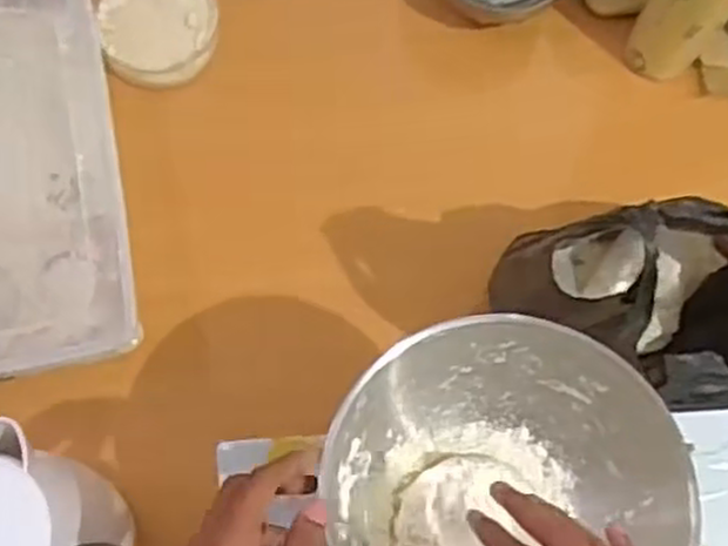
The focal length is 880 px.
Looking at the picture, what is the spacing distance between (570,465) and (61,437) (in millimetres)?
395

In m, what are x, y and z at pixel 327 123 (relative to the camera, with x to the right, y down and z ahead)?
(-0.043, -0.162, 0.981)

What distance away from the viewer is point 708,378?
0.656 m

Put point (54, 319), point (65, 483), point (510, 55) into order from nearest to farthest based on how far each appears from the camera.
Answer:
point (65, 483) → point (54, 319) → point (510, 55)

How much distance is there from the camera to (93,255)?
71.0 cm

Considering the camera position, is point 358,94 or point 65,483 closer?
point 65,483

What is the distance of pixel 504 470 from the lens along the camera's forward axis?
1.898ft

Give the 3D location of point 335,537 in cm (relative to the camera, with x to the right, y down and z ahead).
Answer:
(-1.7, 15.9, 51.8)

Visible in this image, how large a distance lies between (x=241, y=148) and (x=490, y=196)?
0.901ft

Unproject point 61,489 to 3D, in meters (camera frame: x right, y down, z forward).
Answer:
(-0.191, 0.137, 0.531)

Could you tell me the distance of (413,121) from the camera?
0.980m

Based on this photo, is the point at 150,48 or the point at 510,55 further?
the point at 510,55

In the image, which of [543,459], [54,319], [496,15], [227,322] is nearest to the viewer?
[543,459]

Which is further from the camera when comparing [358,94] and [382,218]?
[358,94]

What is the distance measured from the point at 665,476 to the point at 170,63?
541 mm

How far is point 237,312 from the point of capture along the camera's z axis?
770 mm

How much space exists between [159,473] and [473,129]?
0.493 m

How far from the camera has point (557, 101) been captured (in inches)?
36.84

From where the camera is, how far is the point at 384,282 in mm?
804

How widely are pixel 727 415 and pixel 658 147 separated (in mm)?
356

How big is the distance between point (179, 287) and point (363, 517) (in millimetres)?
294

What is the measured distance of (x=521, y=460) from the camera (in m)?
0.600

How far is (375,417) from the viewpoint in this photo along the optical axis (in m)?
0.571
